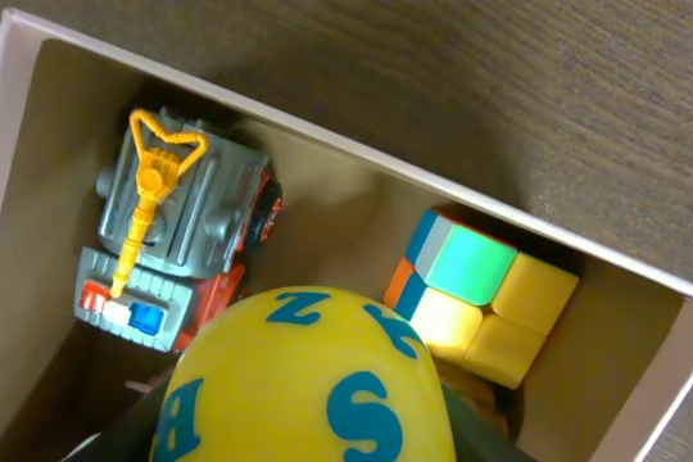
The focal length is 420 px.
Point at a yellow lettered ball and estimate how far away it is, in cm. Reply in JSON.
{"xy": [303, 384], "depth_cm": 5.8}
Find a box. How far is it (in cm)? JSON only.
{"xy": [23, 390], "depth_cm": 16.5}
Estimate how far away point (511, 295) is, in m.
0.148
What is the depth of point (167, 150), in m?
0.129
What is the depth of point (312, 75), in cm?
19.2
